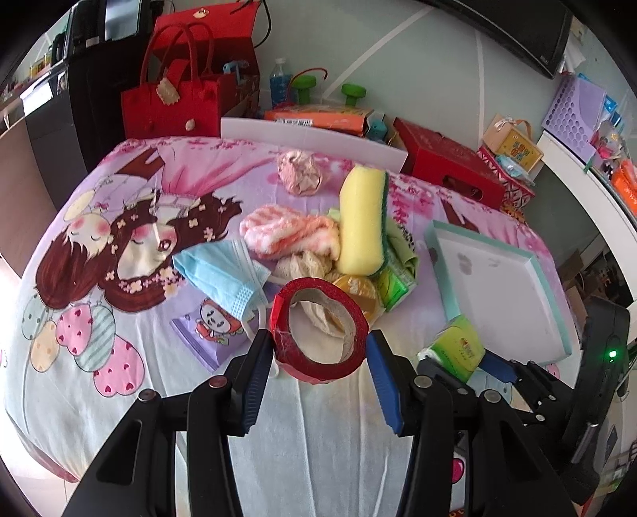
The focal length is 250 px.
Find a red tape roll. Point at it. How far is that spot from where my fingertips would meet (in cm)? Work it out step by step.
Where the fingertips would meet: pixel (316, 337), depth ≈ 13.1 cm
Red tape roll: pixel (319, 291), depth ≈ 13.4 cm
Ahead = object depth − fingertip depth = 13.4 − 13.1 = 0.3 cm
Right of the fingertips ≈ 0.1 cm
Down from the fingertips ≈ -2.5 cm
Distance = √(ahead² + right² + down²) = √(0.3² + 0.1² + (-2.5)²) = 2.5 cm
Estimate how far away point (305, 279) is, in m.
0.134
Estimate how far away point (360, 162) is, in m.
0.477
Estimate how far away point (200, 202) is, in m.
0.298
